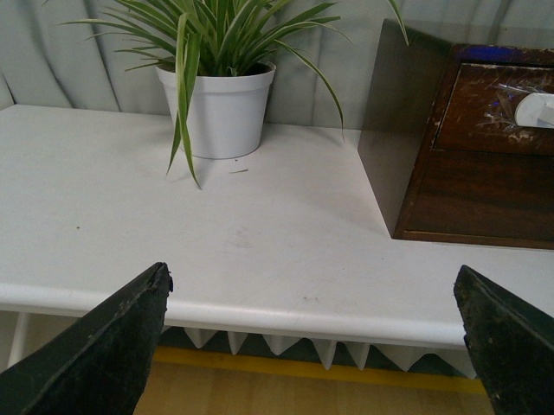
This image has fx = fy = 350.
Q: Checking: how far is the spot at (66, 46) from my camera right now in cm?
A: 63.8
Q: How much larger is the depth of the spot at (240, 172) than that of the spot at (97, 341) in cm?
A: 46.0
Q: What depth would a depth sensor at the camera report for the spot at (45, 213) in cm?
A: 41.8
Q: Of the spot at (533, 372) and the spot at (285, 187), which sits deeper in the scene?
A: spot at (285, 187)
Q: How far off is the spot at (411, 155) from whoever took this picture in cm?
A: 35.5
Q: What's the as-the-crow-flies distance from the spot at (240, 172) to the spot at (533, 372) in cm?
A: 47.7
